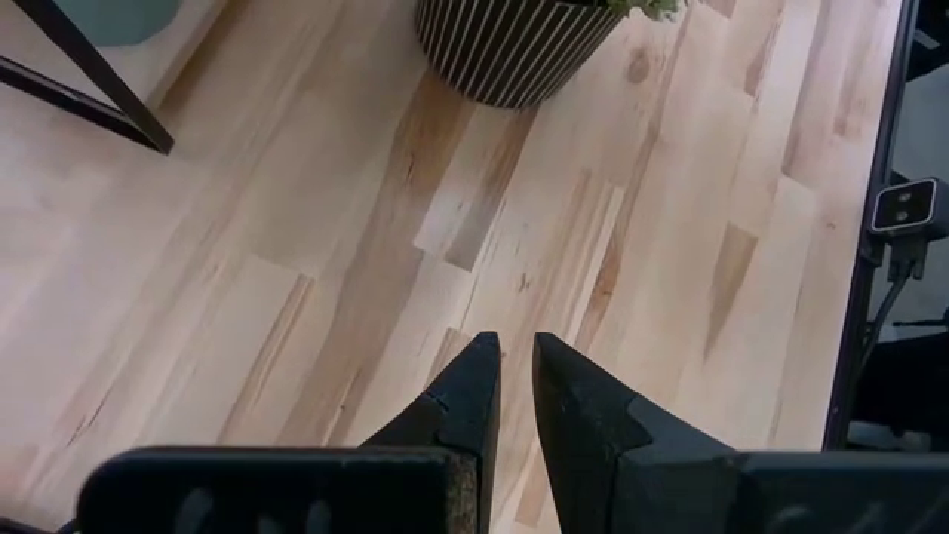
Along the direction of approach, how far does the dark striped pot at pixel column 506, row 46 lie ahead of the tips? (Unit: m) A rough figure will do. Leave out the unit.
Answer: 0.22
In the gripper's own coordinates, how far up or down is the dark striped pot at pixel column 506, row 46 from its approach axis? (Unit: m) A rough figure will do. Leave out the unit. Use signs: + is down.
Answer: -0.08
